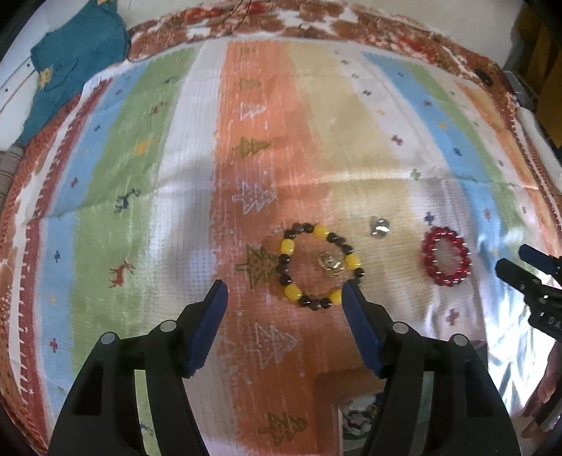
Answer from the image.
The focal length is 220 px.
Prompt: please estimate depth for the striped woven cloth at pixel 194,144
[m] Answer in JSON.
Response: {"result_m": 0.235}

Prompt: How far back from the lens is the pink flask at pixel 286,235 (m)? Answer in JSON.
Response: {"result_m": null}

